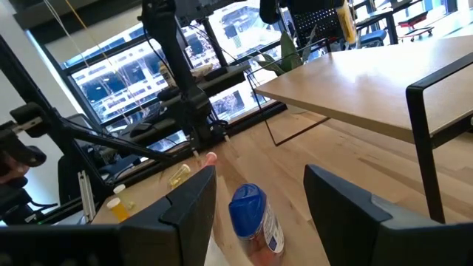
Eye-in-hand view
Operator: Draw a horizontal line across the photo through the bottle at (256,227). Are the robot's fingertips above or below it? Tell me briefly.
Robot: In the photo, the robot's fingertips are above the bottle at (256,227).
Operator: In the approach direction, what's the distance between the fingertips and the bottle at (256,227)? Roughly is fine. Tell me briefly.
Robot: About 11 cm, forward only.
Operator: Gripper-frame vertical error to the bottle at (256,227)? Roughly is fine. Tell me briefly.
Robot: Approximately 13 cm down.
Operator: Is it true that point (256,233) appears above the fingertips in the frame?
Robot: No.
